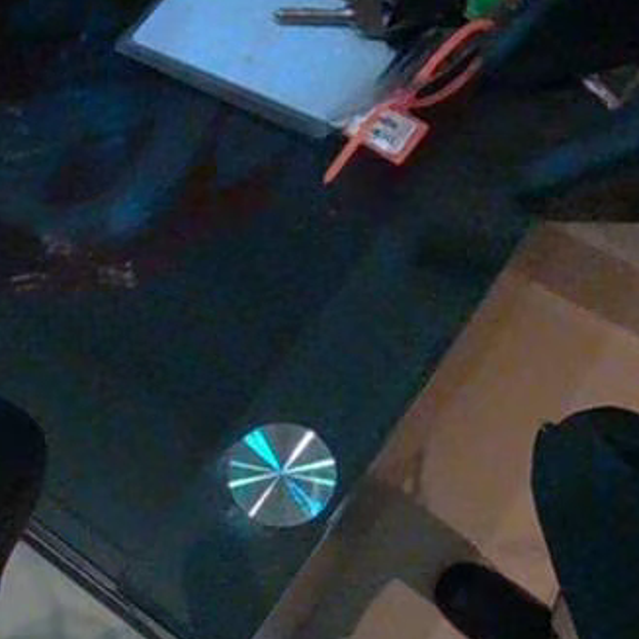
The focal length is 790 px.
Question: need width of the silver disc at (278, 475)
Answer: 2.9 centimeters

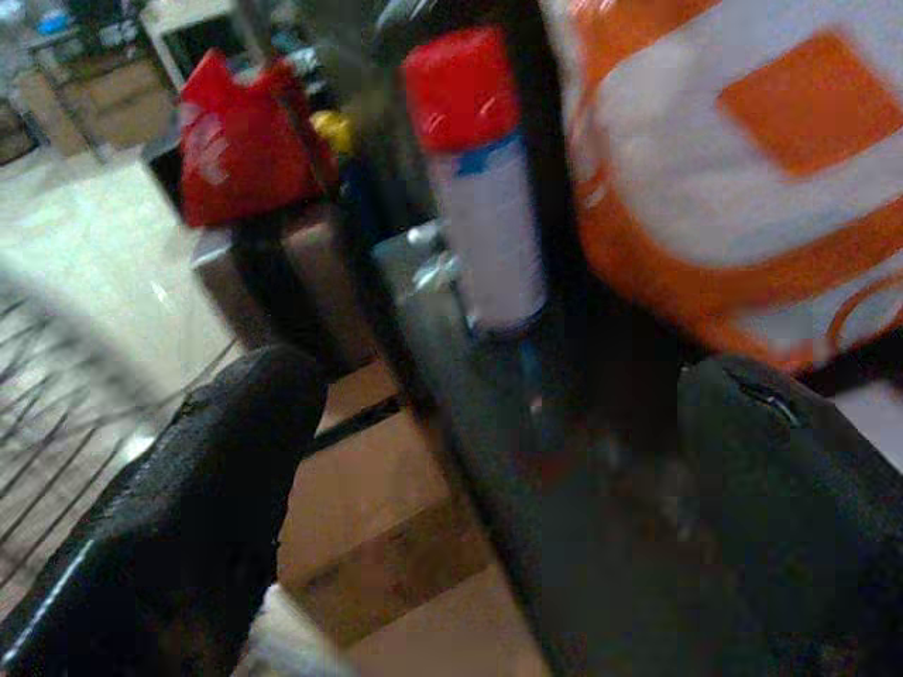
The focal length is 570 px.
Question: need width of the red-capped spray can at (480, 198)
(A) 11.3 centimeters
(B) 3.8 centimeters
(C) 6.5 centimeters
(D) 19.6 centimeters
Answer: (C) 6.5 centimeters

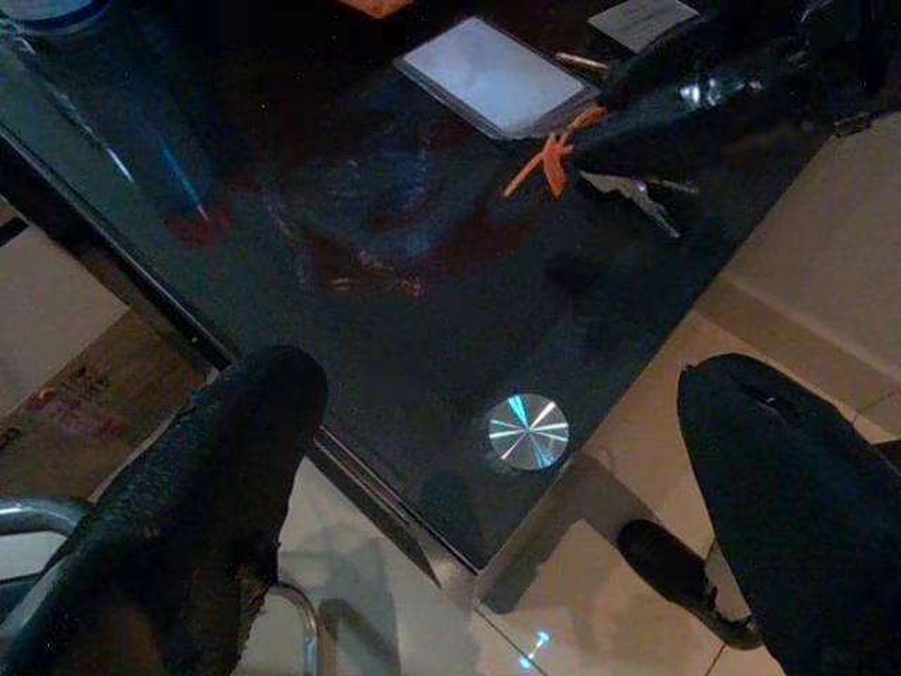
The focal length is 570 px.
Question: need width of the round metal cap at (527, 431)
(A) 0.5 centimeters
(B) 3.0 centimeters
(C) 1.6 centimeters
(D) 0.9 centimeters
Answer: (B) 3.0 centimeters

